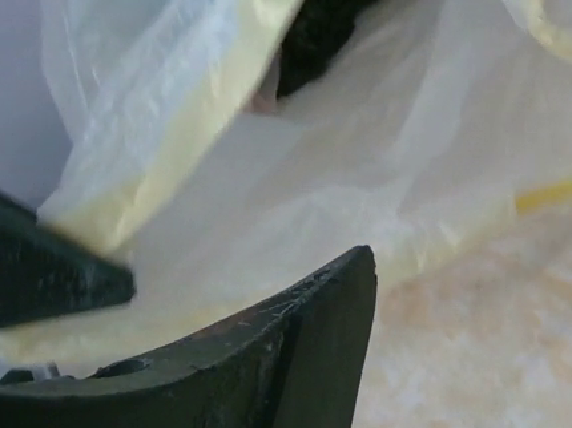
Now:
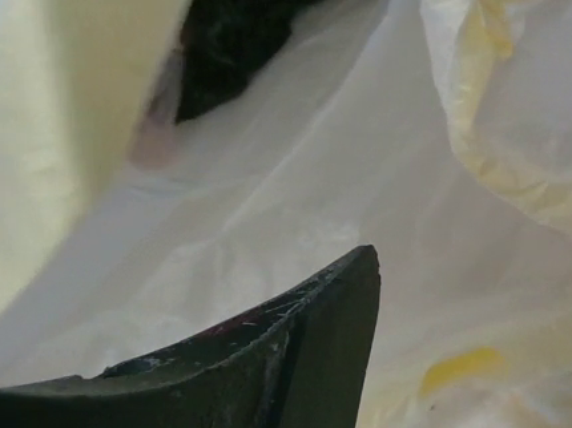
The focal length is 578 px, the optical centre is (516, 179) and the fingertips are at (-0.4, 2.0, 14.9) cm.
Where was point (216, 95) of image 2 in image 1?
[303, 76]
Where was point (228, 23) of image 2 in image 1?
[312, 18]
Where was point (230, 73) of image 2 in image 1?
[316, 58]
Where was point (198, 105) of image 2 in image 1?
[291, 84]
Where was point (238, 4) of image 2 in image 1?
[320, 4]
